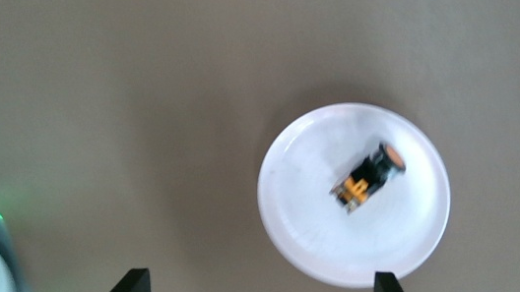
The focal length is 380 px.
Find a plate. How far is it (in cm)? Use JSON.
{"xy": [392, 233], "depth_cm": 38.0}
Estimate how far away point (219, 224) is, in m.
0.434
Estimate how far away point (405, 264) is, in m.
0.374
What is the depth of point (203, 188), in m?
0.431
